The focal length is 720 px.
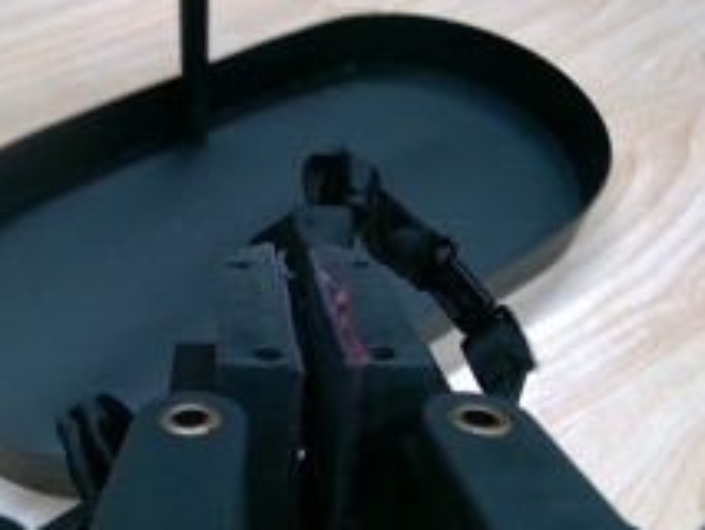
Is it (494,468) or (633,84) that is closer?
(494,468)

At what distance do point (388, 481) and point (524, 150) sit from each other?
29.2 cm

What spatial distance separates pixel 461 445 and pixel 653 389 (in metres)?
0.229

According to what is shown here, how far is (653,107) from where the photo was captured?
393mm

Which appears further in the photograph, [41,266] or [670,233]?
[670,233]

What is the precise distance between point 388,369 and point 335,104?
292 millimetres

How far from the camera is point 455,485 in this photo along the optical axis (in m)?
0.066

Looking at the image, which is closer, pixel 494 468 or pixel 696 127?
pixel 494 468

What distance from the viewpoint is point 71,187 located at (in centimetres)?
29.3

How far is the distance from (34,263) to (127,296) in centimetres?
4.1

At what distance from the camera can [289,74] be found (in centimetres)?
35.3

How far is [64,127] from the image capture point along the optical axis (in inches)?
10.99

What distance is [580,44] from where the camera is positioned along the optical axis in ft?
1.394

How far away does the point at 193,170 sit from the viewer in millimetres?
312

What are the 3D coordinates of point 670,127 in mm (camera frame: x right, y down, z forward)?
(152, -67, 384)

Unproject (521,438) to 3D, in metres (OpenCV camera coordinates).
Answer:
(0.016, 0.017, 0.073)

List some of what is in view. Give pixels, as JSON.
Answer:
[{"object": "dark strap", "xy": [412, 256]}]

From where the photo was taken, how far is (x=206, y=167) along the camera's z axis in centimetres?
31.5
